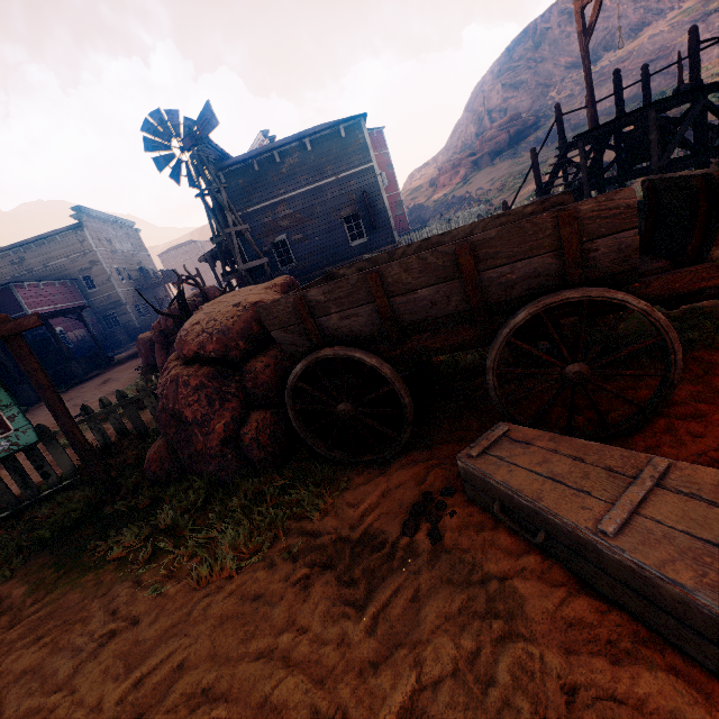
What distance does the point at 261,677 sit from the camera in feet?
5.98

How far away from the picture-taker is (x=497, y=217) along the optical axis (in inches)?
145

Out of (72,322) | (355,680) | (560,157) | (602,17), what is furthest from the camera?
(602,17)

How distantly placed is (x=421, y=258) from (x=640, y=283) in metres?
1.40

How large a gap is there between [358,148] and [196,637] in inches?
778

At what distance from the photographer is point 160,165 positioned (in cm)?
1282

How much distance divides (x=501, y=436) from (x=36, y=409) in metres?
17.8

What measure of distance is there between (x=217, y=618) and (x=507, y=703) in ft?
5.72

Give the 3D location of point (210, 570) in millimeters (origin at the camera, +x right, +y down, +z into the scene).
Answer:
(-1089, 1542, 2631)

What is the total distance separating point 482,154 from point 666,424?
5558cm

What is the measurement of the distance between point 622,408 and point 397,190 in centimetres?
3921

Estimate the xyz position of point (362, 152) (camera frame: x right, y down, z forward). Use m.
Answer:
(0.14, -10.27, 17.81)

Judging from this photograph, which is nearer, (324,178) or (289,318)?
(289,318)

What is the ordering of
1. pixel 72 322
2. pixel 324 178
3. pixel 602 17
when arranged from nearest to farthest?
pixel 324 178
pixel 72 322
pixel 602 17

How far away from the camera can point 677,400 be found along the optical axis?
270cm

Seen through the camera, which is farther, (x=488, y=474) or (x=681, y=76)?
(x=681, y=76)

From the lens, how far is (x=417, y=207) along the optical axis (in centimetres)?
5347

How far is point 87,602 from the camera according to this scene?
280 cm

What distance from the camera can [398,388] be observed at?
9.48 ft

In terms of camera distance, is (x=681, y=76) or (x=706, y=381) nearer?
(x=706, y=381)

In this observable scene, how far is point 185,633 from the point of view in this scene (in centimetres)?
223

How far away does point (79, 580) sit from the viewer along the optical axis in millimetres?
3088

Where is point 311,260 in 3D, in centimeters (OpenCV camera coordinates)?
(-256, -533, 1928)
